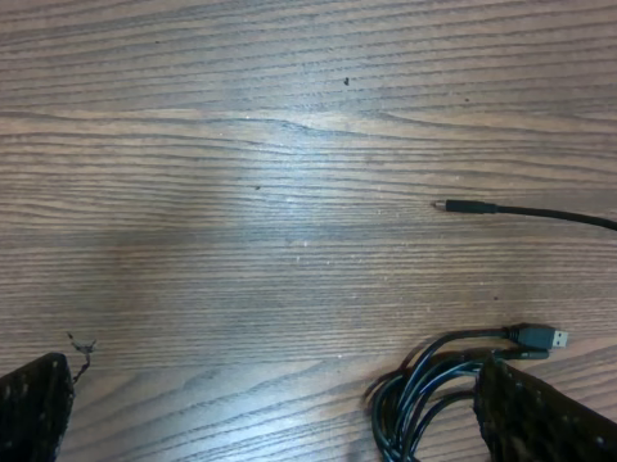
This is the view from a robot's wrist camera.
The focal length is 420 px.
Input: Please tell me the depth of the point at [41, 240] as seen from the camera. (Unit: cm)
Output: 23.8
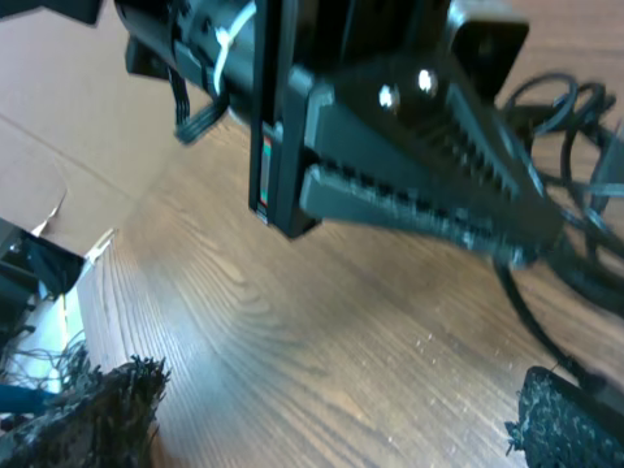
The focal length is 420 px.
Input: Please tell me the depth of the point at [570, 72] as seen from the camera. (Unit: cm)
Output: 35.8
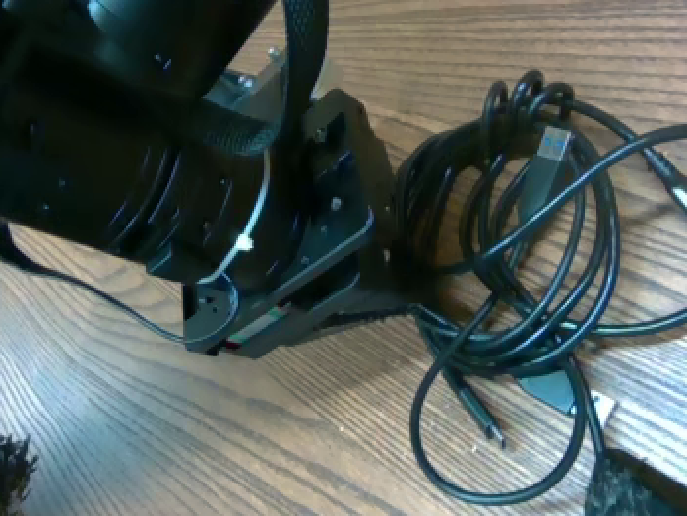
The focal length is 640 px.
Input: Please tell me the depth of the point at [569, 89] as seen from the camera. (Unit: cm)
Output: 29.4
